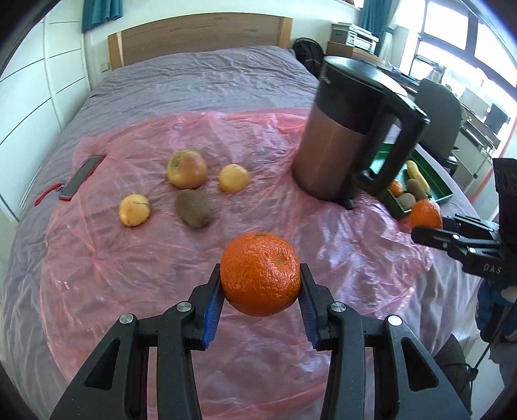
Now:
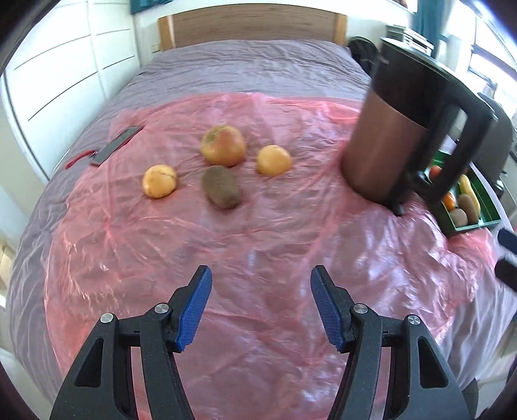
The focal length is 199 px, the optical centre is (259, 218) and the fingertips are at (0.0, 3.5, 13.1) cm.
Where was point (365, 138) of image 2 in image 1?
[312, 148]
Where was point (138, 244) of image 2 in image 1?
[129, 272]
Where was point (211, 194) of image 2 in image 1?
[185, 217]
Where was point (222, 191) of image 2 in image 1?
[195, 213]
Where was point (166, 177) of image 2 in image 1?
[142, 206]
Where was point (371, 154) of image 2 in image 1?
[319, 161]
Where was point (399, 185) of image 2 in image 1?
[346, 184]
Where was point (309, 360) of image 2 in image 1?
[297, 338]
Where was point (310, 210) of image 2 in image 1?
[272, 217]
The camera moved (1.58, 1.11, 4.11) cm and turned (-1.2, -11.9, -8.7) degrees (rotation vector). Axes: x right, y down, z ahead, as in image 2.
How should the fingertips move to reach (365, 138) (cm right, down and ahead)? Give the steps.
Same point in image 1: (312, 148)
Lens distortion: too large to triangulate
Estimated depth ≈ 23.3 cm
Right of the camera ≈ 14.8 cm
Down from the camera ≈ -11.1 cm
From the fingertips = (right, down, depth) - fingertips = (14.8, -11.1, 23.3) - (0.0, 3.5, 13.1) = (14.8, -14.6, 10.2) cm
Between the fingers? no
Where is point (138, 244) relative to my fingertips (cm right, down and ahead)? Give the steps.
Same point in image 1: (129, 272)
Lens distortion: too large to triangulate
Estimated depth ≈ 21.5 cm
Right of the camera ≈ -15.3 cm
Down from the camera ≈ 3.3 cm
From the fingertips = (right, down, depth) - fingertips = (-15.3, 3.3, 21.5) - (0.0, 3.5, 13.1) = (-15.3, -0.2, 8.4) cm
Between the fingers? no
